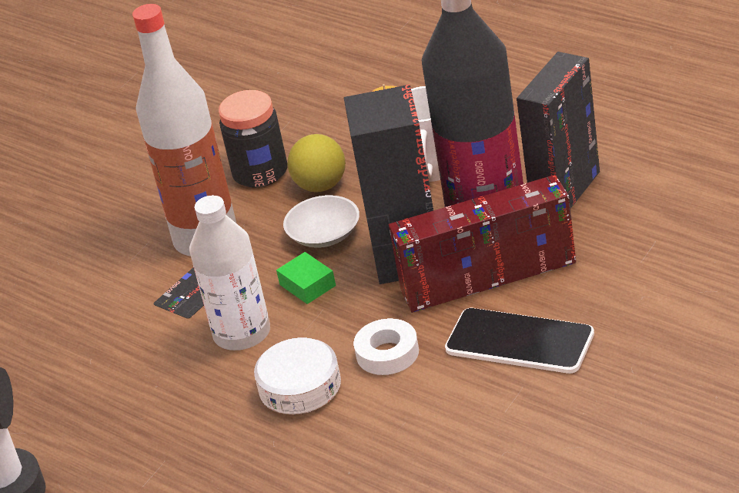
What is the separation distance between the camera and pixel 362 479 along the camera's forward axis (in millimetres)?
1854

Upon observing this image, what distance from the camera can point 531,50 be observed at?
238.8 centimetres

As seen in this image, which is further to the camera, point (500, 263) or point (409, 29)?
point (409, 29)

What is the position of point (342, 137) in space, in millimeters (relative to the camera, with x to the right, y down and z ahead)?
(-33, -131, 2304)

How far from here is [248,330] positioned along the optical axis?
2017 millimetres

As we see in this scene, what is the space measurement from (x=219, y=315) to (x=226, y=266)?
6.8cm

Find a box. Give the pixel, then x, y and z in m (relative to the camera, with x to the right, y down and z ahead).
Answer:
(560, 125), at (0.205, -0.130, 2.058)

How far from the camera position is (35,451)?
6.417 ft

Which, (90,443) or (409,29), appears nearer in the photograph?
(90,443)

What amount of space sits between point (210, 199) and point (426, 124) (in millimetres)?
316

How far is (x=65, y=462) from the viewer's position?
6.351 feet

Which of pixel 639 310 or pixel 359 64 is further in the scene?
pixel 359 64

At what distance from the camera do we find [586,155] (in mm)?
2133

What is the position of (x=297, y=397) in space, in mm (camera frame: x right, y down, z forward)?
(-72, 151, 1919)

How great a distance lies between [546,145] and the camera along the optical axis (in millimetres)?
2060

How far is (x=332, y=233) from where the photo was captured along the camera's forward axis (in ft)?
7.069

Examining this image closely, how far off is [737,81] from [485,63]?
455 mm

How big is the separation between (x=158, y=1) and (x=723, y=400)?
109.6 cm
